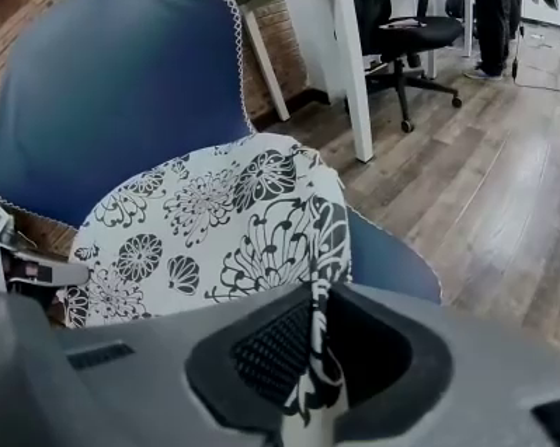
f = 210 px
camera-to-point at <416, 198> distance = 71.2 cm
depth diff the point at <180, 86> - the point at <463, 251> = -27.6 cm
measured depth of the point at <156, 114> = 29.4 cm
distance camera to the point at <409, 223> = 68.2 cm
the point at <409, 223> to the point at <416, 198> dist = 11.9 cm
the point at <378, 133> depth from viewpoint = 94.0 cm
